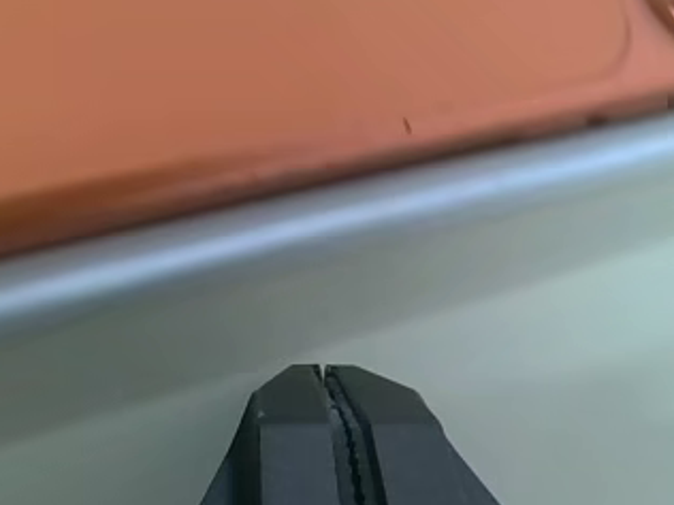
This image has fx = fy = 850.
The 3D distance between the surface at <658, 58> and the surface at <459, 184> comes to 3 cm.
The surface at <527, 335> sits 11 cm from the camera.
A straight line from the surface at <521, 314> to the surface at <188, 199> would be 5 cm long.
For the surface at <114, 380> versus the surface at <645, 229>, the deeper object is the surface at <645, 229>.
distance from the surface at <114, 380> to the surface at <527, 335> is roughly 6 cm
